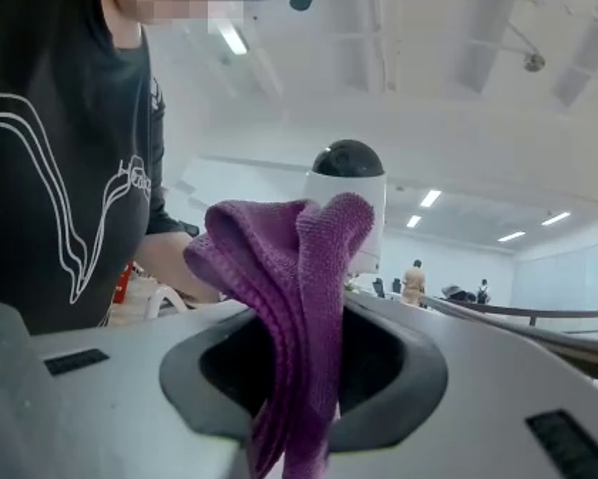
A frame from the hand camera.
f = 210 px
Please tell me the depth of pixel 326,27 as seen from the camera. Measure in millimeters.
1608 mm from the camera.
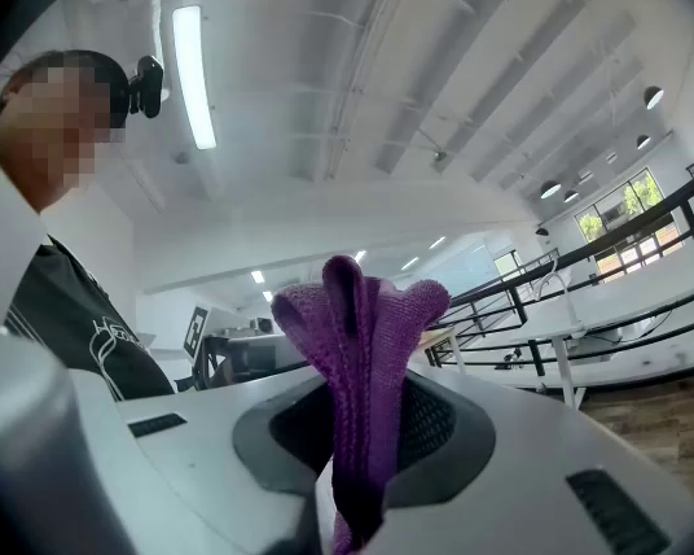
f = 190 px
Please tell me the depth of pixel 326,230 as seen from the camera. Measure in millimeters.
2892 mm from the camera.
